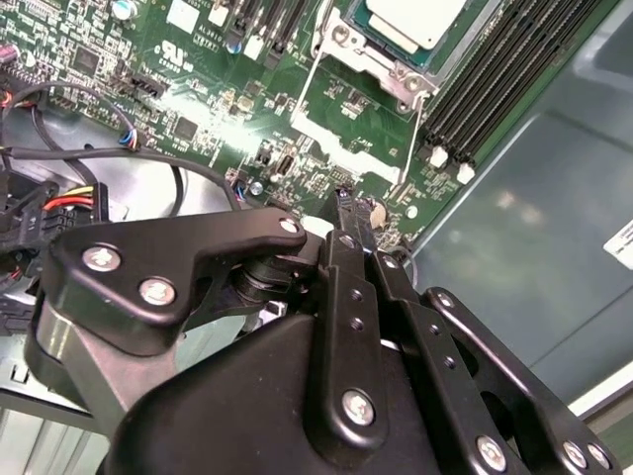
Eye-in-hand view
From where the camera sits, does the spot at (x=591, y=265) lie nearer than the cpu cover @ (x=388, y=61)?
Yes.
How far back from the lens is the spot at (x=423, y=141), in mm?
217 mm.
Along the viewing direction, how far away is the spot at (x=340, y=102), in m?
0.218 m.
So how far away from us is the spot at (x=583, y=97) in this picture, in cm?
19.2 cm.
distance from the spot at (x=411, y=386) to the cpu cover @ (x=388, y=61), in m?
0.170 m.
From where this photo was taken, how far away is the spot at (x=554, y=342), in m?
0.152 m.
